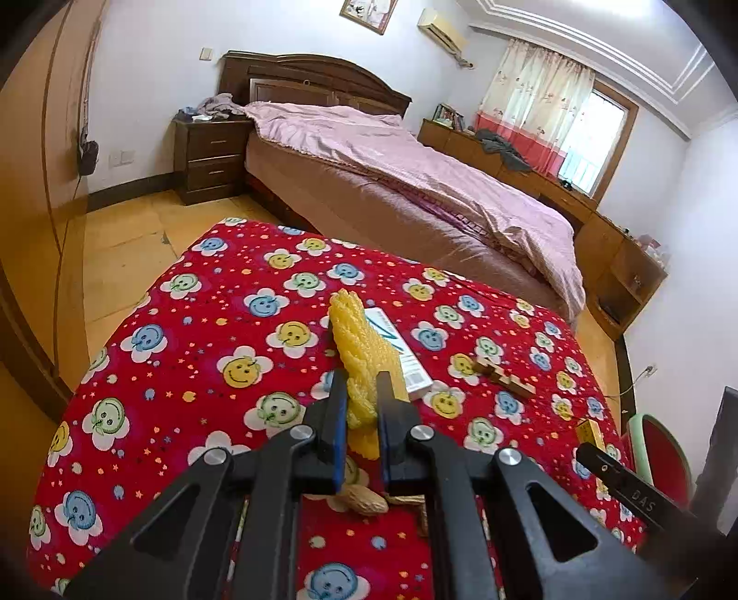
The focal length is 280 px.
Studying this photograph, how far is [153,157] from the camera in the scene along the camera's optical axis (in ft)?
4.072

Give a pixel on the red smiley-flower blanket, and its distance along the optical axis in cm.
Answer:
[185,369], 17.0 cm

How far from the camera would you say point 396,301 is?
0.304m

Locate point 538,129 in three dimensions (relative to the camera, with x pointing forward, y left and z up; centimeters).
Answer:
(239.0, -203.0, 206.8)

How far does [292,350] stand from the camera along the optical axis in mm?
217

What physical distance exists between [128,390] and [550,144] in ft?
12.273

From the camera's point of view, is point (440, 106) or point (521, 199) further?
point (440, 106)

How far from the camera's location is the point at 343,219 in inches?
45.07

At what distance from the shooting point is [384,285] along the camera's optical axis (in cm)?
31.8

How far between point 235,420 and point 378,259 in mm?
260

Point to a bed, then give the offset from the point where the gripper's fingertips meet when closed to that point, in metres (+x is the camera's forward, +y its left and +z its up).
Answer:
(415, 185), offset (0.841, -0.185, 0.477)

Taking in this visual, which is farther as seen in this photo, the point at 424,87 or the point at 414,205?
the point at 424,87

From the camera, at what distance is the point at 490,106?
104.51 inches

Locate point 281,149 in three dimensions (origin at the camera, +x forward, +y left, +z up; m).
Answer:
(1.253, 0.433, 0.799)

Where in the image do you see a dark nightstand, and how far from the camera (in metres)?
(210, 159), 1.304 metres

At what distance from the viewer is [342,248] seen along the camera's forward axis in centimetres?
35.4

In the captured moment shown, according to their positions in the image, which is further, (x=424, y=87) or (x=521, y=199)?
(x=424, y=87)

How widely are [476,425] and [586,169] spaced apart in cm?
377.5

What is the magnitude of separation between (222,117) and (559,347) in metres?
1.815

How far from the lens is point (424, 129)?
307.9 cm

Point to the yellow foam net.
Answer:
(365, 365)
